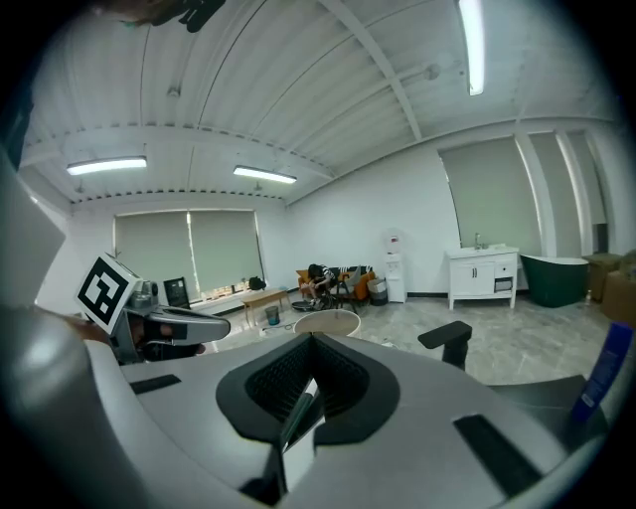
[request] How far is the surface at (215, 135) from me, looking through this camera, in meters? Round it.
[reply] 1.39
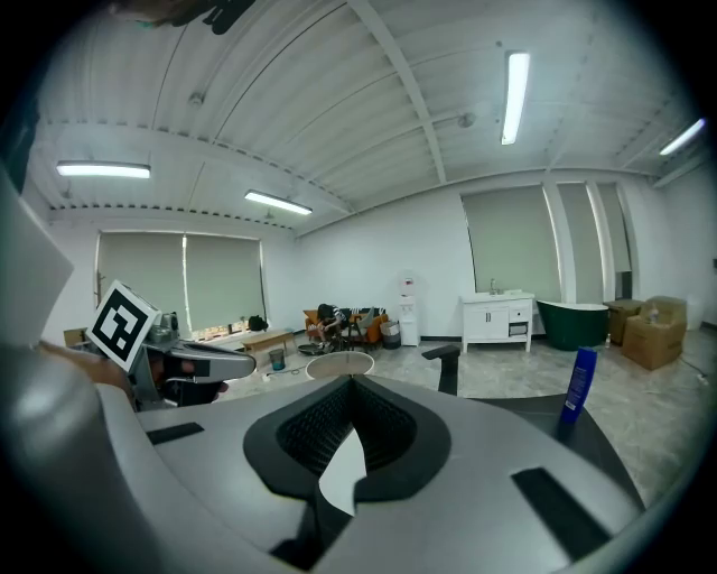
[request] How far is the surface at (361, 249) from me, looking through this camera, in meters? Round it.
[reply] 3.44
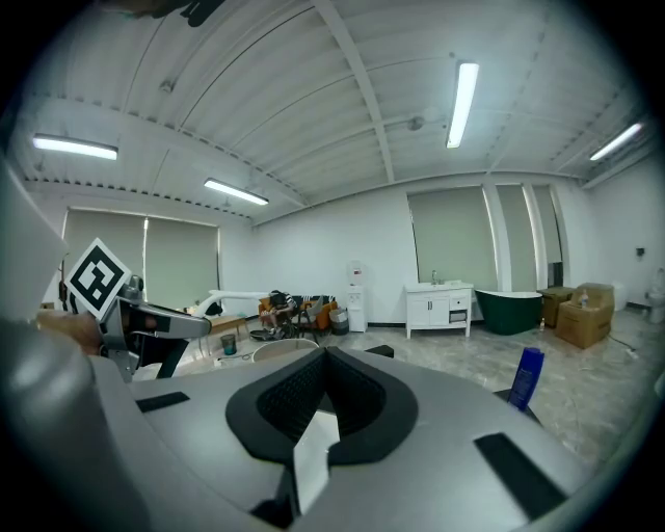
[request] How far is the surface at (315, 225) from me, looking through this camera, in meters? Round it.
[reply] 3.39
